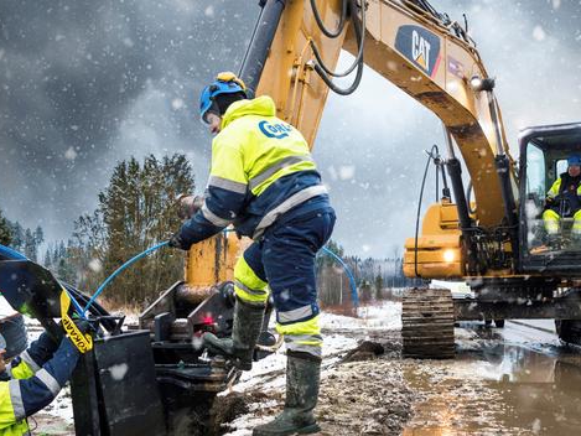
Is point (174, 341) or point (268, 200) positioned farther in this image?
point (174, 341)

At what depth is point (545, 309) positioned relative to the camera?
784 cm

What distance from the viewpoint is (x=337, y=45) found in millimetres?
5612

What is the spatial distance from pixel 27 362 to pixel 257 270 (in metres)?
1.12

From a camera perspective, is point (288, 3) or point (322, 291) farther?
point (322, 291)

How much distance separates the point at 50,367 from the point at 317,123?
297 centimetres

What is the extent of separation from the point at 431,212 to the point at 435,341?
87.0 inches

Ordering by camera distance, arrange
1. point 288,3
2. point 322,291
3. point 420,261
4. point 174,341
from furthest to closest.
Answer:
point 322,291 → point 420,261 → point 288,3 → point 174,341

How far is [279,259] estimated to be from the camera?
309 cm

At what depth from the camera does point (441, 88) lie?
708 cm

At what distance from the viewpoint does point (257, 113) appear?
3.30m

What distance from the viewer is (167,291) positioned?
436 centimetres

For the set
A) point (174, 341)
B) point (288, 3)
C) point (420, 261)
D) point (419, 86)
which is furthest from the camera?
point (420, 261)

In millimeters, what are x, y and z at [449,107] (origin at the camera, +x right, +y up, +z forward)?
(1761, 1229, 7420)

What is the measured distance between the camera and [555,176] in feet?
26.5

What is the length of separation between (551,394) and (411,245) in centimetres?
367

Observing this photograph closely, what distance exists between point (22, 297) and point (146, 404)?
777 millimetres

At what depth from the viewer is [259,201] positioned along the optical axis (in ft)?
10.3

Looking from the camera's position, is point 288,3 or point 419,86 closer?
point 288,3

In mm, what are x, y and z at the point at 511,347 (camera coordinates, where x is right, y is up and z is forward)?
(3092, -1812, 9338)

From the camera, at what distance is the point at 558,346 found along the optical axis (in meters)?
9.60

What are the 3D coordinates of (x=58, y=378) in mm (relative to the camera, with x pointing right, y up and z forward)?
(-974, -676, 2904)

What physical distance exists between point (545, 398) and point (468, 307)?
3261 mm
